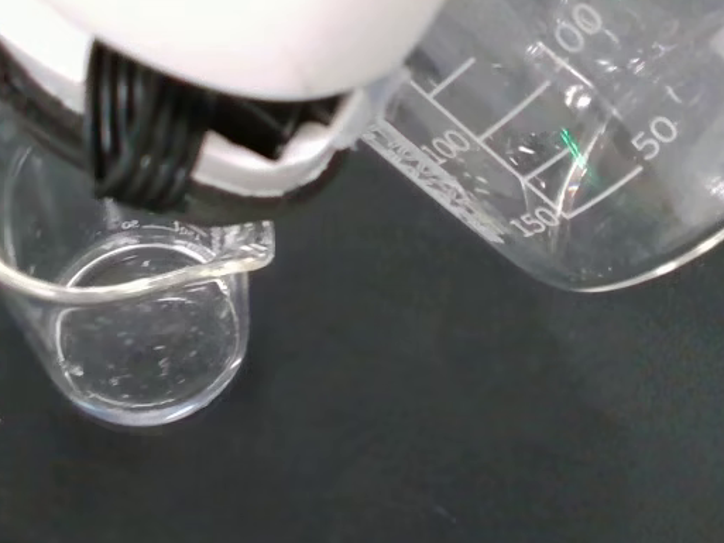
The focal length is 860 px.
What's the range from the camera to the spot at (139, 339)? Roughly is fine. Use a full sentence.

The range from the camera to the spot at (139, 339) is 28cm.

Depth to the spot at (62, 539), please. Roughly is fine. Tell me briefly.

The scene depth at the spot at (62, 539) is 25cm.

Let me check the distance from the spot at (62, 539) to the spot at (72, 374). Roughly is fine. Use a full sentence.

The vector from the spot at (62, 539) to the spot at (72, 374) has a length of 5cm.

Which of these two is further from the camera: the spot at (103, 525), the spot at (481, 251)? Use a full sentence.

For the spot at (103, 525) versus the spot at (481, 251), the deeper object is the spot at (481, 251).

